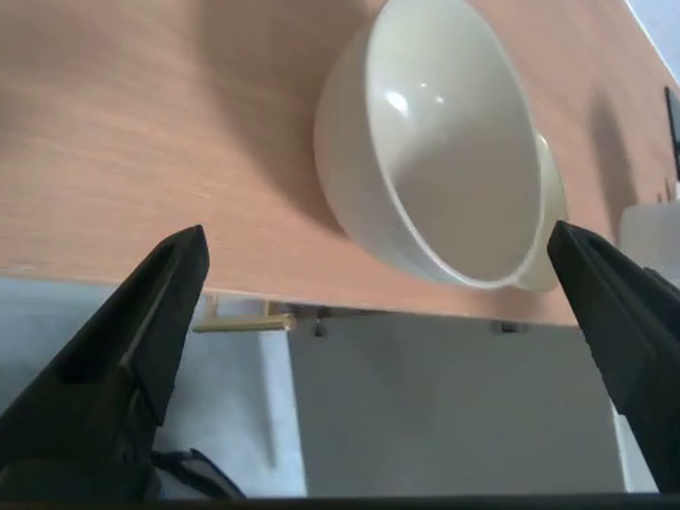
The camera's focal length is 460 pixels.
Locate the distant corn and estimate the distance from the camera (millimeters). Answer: not found
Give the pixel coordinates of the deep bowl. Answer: (441, 156)
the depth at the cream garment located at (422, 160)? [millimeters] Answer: no cream garment visible
